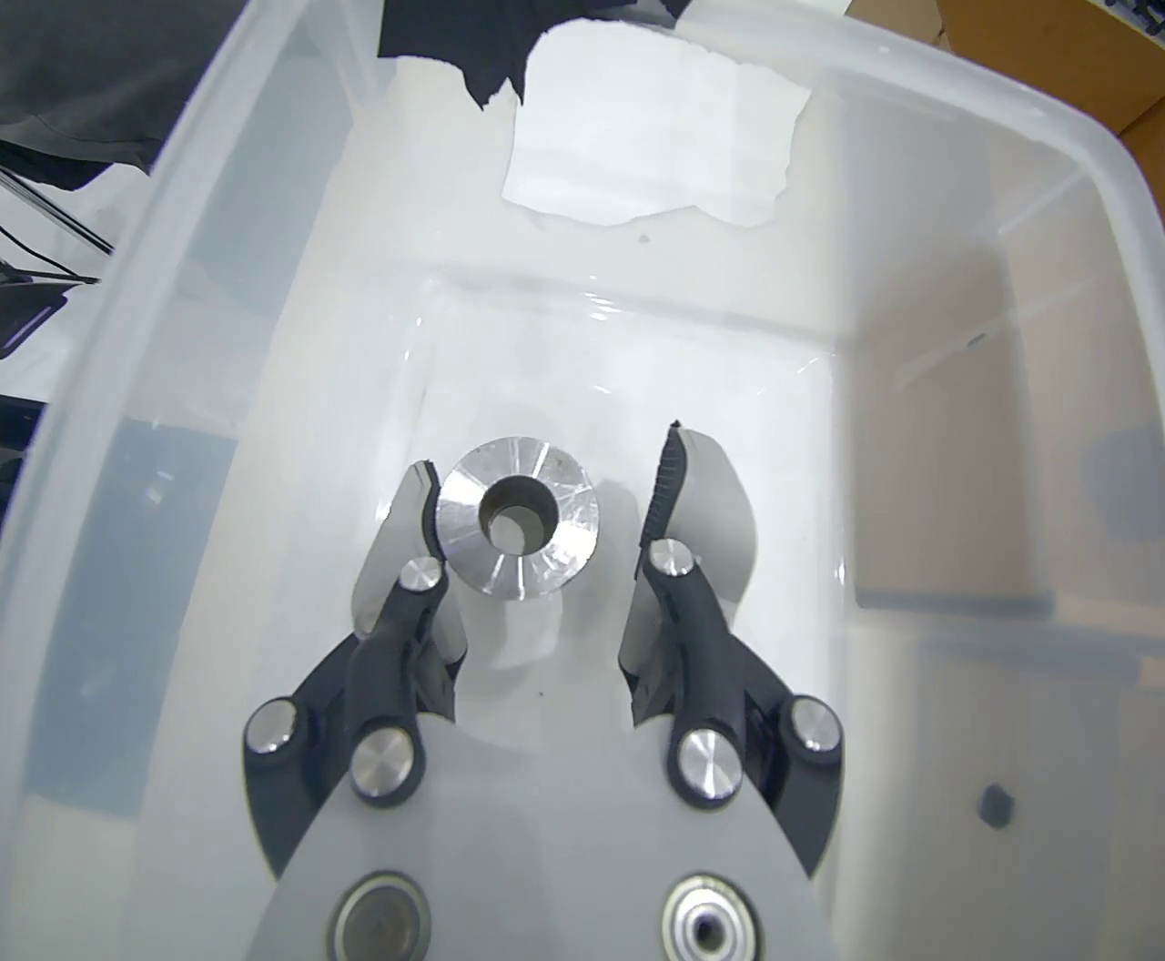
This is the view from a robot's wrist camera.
Operator: Determine whether the torn white label is narrower than 2.4 centimeters. (Y/N)
Robot: N
Operator: Depth to the torn white label, please.
Robot: approx. 10.8 centimeters
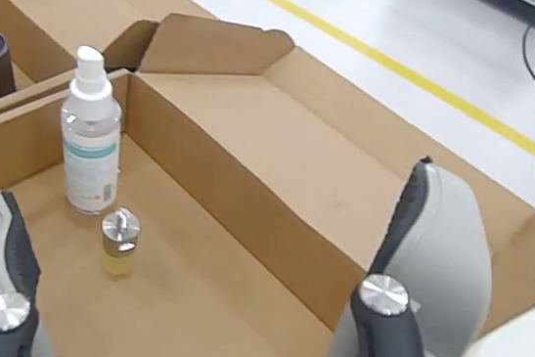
Operator: Depth to the bottle, please.
Robot: approx. 31.8 centimeters
